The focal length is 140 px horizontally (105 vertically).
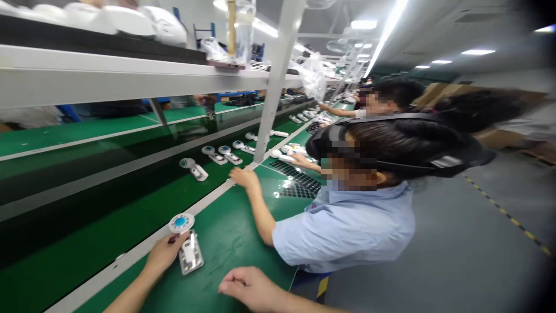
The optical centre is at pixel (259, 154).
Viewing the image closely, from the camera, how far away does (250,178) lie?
49.6 centimetres

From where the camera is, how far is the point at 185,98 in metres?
1.475

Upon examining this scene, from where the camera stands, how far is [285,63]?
38.7cm

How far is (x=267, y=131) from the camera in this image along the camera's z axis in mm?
572

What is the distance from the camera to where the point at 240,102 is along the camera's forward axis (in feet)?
5.963

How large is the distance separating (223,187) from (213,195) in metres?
0.058

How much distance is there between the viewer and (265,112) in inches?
20.09

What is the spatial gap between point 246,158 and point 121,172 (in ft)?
2.028

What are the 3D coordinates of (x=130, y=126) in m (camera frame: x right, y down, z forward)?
(-1.335, -0.384, 1.401)

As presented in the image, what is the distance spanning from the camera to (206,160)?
33.22 inches

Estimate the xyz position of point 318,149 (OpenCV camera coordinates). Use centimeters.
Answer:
(13.8, -1.4, 31.6)

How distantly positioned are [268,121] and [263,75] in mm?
193

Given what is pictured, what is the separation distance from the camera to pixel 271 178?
0.660 m

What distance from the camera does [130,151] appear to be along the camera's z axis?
44.58 inches

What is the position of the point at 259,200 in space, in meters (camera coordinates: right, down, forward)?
(0.001, 0.201, 0.444)
